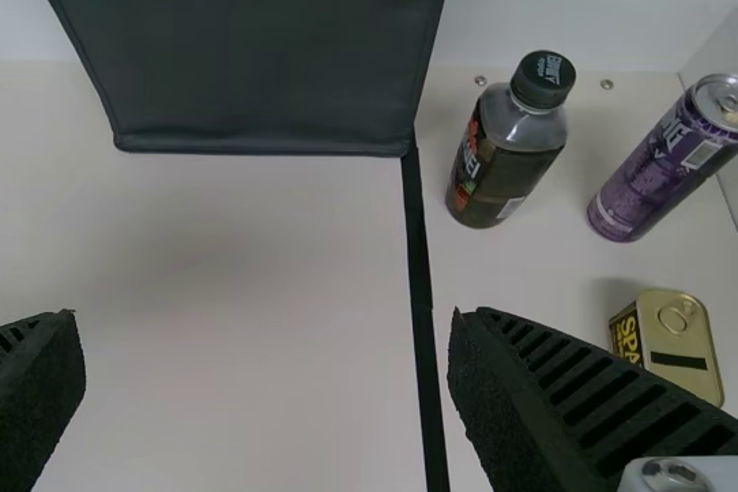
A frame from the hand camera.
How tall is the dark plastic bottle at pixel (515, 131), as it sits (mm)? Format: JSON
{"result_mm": 170}
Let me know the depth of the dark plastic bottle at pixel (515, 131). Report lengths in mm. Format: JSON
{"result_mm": 395}
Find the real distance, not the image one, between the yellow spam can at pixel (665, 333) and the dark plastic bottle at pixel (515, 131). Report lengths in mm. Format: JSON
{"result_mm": 199}
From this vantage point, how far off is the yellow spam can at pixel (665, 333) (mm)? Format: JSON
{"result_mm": 417}
